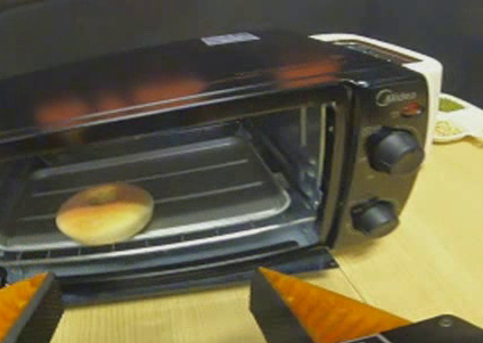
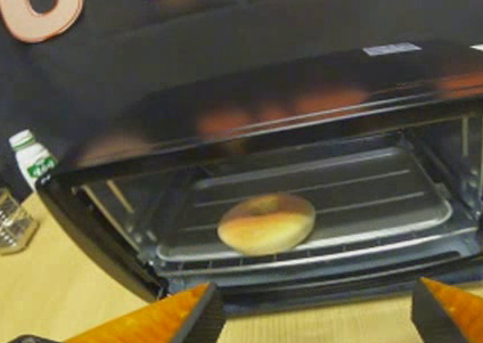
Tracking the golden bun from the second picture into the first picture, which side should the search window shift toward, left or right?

Left

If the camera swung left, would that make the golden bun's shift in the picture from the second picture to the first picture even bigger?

No

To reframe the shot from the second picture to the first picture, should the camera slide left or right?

Right

